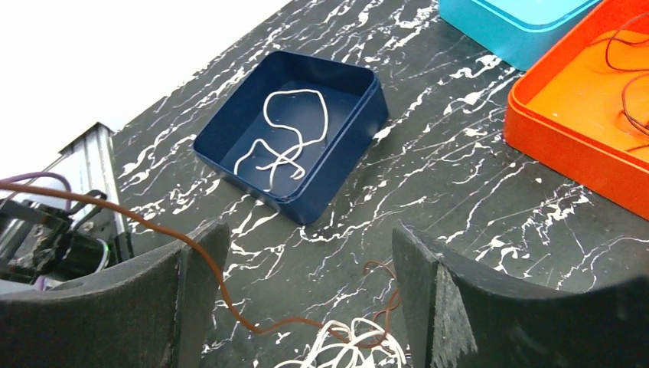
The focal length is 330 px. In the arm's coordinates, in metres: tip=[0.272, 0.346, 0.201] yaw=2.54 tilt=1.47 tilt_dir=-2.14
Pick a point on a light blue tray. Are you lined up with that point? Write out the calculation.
Light blue tray: pixel (516, 27)
Spot straight below the gripper: (388, 315)
Error right in the picture ≈ 0.178 m
Error up in the picture ≈ 0.255 m
Picture right, in the arm's axes = (cos(yaw), sin(yaw)) = (cos(2.54), sin(2.54)) = (-0.824, 0.566)
Picture up, in the arm's axes = (-sin(yaw), cos(yaw)) = (-0.566, -0.824)
Move = error right × picture right + error up × picture up = 0.178 × (-0.824, 0.566) + 0.255 × (-0.566, -0.824) = (-0.291, -0.109) m
Goal = tip + move = (0.272, 0.346) + (-0.291, -0.109) = (-0.019, 0.237) m
Distance to move = √((-0.291)² + (-0.109)²) = 0.311 m
Lined up (within 0.02 m)? 0.311 ≥ 0.02, so no
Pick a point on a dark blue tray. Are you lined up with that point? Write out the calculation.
Dark blue tray: pixel (289, 70)
Spot straight below the gripper: (388, 315)
Error right in the picture ≈ -0.096 m
Error up in the picture ≈ 0.341 m
Picture right, in the arm's axes = (cos(yaw), sin(yaw)) = (cos(2.54), sin(2.54)) = (-0.824, 0.566)
Picture up, in the arm's axes = (-sin(yaw), cos(yaw)) = (-0.566, -0.824)
Move = error right × picture right + error up × picture up = -0.096 × (-0.824, 0.566) + 0.341 × (-0.566, -0.824) = (-0.114, -0.335) m
Goal = tip + move = (0.272, 0.346) + (-0.114, -0.335) = (0.158, 0.011) m
Distance to move = √((-0.114)² + (-0.335)²) = 0.354 m
Lined up (within 0.02 m)? 0.354 ≥ 0.02, so no
